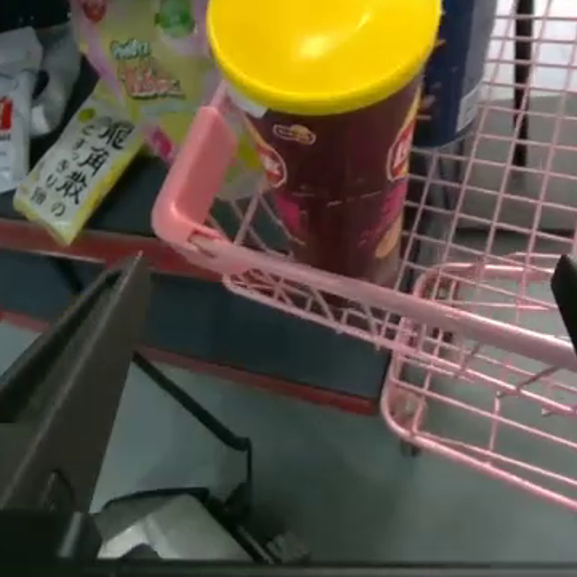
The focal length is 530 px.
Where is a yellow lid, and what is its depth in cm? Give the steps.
Pixel: (316, 56)
Edges: (217, 57), (425, 57)
Apparent size = 425 − 217 = 208 px
Physical size ≈ 6.0 cm
Depth = focal length × physical size / apparent size = 530 × 6.0 / 208 = 15.3 cm
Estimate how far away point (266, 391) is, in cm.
100.3
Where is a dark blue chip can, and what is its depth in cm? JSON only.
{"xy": [455, 69], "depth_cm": 30.5}
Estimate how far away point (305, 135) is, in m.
0.162
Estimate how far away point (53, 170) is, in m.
0.604
